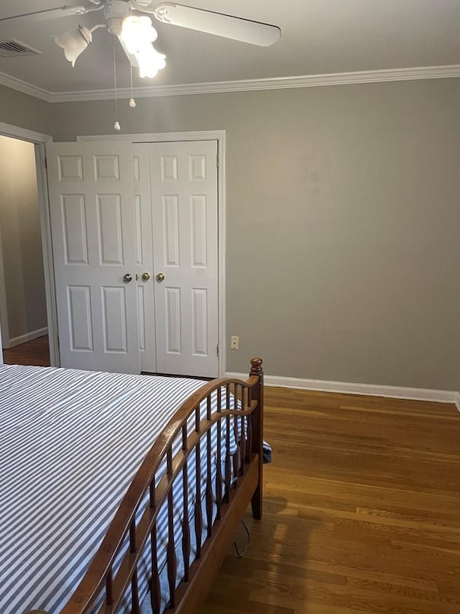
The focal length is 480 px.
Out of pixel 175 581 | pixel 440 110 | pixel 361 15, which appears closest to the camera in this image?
pixel 175 581

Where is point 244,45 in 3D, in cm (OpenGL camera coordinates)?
(8, 158, -292)

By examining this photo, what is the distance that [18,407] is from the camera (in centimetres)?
199

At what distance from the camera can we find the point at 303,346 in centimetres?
400

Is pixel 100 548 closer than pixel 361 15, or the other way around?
pixel 100 548

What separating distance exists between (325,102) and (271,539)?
3046mm

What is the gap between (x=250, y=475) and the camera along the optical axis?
2.16m

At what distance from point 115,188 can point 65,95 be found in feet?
3.00

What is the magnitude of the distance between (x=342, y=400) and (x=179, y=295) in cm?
162

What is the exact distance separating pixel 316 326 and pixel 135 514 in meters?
2.97

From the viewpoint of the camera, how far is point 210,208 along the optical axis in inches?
157

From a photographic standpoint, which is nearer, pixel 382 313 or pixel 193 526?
pixel 193 526

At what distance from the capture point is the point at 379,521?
2361 mm

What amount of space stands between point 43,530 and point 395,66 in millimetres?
3526

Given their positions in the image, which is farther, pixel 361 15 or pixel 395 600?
pixel 361 15

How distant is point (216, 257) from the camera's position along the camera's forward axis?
4050 mm

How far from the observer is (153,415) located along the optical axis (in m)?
1.92

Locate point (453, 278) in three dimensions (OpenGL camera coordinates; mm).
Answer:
(1687, 214, -3637)

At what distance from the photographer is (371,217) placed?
3712mm

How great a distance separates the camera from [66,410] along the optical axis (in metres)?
1.96

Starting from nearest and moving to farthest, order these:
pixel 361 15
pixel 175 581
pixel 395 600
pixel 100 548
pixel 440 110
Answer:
pixel 100 548, pixel 175 581, pixel 395 600, pixel 361 15, pixel 440 110

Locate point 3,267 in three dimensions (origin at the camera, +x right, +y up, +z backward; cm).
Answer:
(-251, 43, -530)

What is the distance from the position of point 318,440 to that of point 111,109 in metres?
3.14
